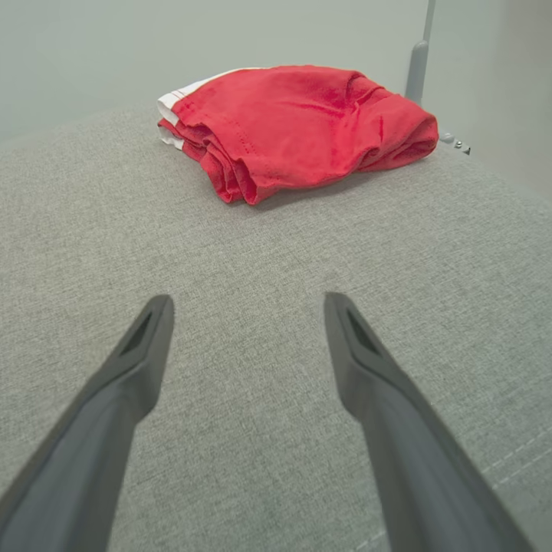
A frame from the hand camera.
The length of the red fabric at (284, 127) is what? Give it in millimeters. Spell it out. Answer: one hundred sixty-four millimetres
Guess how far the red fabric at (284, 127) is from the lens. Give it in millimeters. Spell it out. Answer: two hundred fifty millimetres
